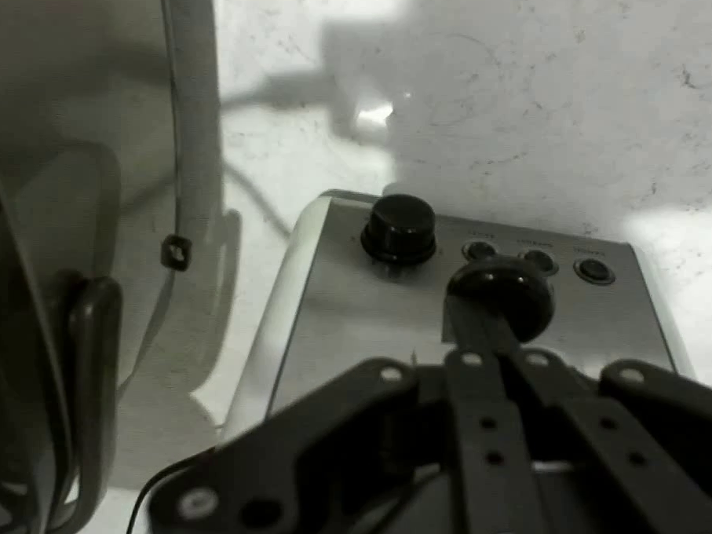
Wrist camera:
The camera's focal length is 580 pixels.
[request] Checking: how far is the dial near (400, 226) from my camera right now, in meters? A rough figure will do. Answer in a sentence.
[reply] The camera sees the dial near (400, 226) at a depth of 0.21m.
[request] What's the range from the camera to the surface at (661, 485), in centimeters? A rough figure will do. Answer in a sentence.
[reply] The camera is separated from the surface at (661, 485) by 8cm.
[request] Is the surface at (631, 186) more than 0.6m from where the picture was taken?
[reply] No.
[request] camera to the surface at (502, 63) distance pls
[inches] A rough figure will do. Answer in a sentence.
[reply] From the viewpoint of this photo, the surface at (502, 63) is 9in away.
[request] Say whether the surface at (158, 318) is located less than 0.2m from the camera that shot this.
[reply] No.
